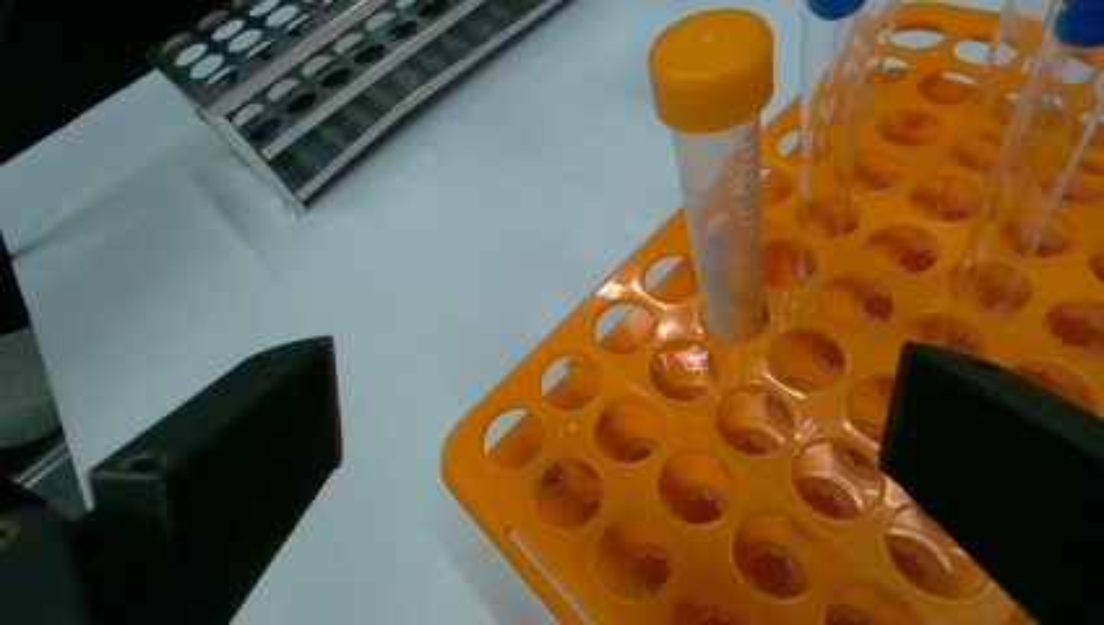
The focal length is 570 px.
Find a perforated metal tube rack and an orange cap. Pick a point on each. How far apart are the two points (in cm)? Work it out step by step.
Perforated metal tube rack: at (300, 82), depth ≈ 30.8 cm
Orange cap: at (712, 58), depth ≈ 9.2 cm
Offset across the image ≈ 18.4 cm
Depth offset = 30.8 − 9.2 = 21.6 cm
Straight-line distance = √(offset across the image² + depth offset²) = √(18.4² + 21.6²) = 28.4 cm
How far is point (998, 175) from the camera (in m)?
0.128
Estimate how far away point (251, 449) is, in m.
0.069
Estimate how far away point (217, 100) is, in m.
0.261
